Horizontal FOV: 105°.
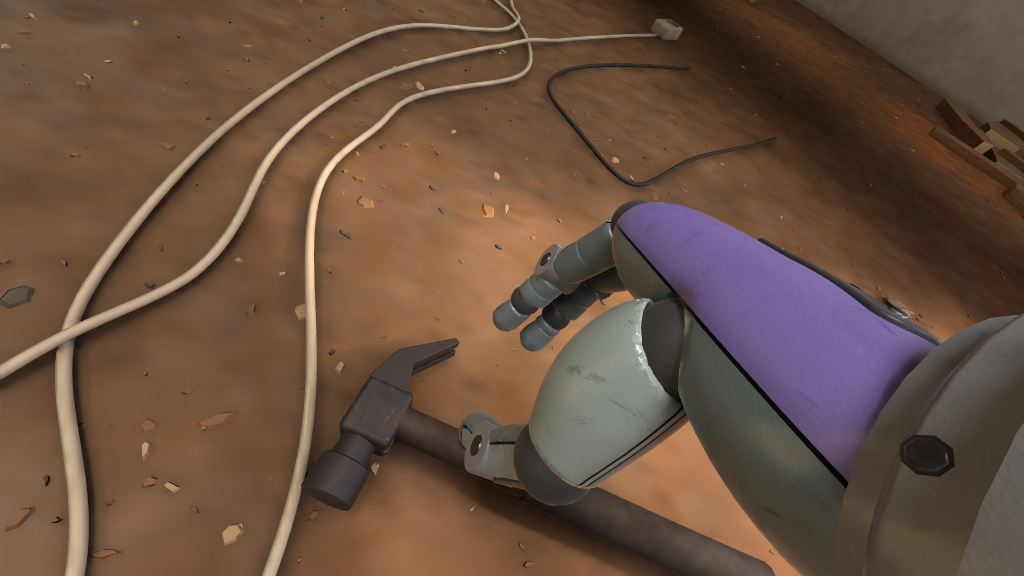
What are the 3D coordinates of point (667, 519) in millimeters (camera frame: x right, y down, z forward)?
(98, 147, 252)

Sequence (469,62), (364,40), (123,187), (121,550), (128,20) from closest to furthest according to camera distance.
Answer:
(121,550) < (123,187) < (128,20) < (364,40) < (469,62)

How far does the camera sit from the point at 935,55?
5.662ft

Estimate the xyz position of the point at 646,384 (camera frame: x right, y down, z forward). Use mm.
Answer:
(26, 19, 78)

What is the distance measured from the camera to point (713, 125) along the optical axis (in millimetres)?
726

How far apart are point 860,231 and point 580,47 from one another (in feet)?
1.896

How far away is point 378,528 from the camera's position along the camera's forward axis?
222mm

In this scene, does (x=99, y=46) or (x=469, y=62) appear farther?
(x=469, y=62)

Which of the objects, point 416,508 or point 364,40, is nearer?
point 416,508

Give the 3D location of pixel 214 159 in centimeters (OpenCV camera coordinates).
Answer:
(-25.1, -10.8, 33.6)

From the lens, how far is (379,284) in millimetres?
313

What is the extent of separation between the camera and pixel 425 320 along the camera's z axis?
308 millimetres

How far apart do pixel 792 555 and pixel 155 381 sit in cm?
30.5

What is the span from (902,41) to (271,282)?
2697 millimetres

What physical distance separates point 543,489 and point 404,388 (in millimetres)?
167

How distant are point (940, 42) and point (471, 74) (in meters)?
2.341

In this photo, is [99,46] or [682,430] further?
[99,46]

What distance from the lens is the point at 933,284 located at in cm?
62.2

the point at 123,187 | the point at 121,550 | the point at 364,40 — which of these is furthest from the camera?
the point at 364,40

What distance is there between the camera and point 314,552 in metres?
0.209

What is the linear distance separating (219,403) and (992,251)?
127.3 centimetres

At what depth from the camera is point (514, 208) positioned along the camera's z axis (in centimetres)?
41.7

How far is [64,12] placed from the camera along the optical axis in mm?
382
